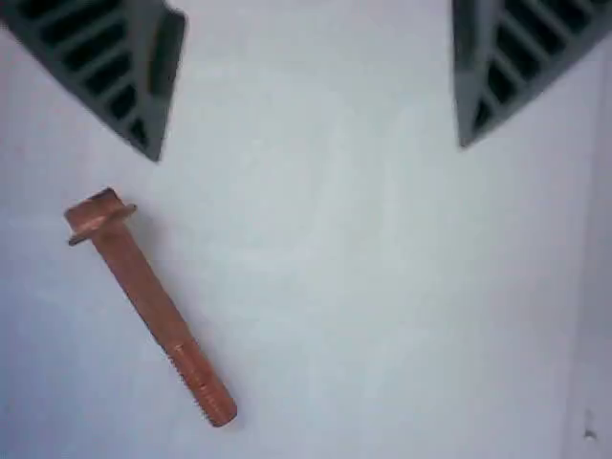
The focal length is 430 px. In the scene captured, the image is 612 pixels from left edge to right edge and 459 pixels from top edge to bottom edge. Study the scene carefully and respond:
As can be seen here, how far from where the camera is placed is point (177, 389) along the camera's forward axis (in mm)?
269

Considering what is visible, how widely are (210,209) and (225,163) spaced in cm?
3.5

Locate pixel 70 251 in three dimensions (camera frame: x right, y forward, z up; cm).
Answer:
(-15.4, 28.4, -1.5)

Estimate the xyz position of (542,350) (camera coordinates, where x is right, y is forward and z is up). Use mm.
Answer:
(153, 280, -78)

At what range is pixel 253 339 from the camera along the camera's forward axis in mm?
276

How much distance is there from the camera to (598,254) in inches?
11.57

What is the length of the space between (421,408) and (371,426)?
3.3cm

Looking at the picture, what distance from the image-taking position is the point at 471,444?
0.266 m

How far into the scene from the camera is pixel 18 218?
0.944ft

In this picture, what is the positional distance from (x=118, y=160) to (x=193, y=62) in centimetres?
8.9

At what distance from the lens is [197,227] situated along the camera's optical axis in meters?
0.290

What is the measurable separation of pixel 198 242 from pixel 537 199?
0.234 metres

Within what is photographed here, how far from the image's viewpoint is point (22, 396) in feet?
0.876

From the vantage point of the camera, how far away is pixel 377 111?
1.016 ft
